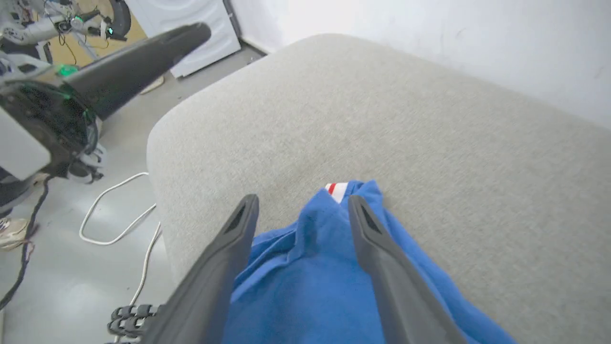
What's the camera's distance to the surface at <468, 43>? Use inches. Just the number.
17.7
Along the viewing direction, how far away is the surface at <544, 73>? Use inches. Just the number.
14.7
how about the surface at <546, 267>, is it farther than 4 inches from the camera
Yes
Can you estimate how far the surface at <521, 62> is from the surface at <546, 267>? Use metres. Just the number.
0.417
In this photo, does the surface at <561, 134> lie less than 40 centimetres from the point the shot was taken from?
Yes
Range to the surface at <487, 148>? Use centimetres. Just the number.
23.8
